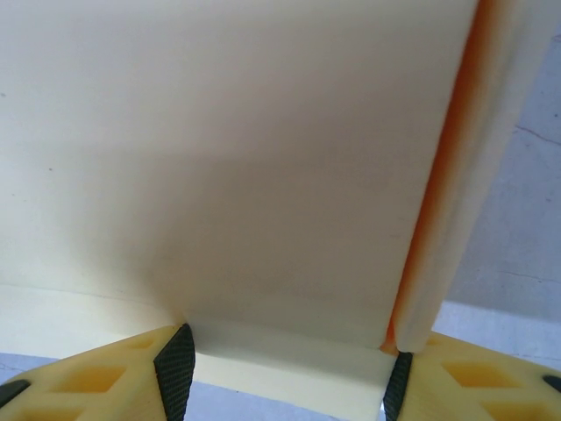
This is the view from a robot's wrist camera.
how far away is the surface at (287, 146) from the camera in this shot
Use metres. 0.066
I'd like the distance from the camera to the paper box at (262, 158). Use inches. 2.7
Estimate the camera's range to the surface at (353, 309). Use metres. 0.076
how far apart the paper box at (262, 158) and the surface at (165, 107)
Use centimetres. 2.2
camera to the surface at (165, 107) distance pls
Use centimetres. 6.8
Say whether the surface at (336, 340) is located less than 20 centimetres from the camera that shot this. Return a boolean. true
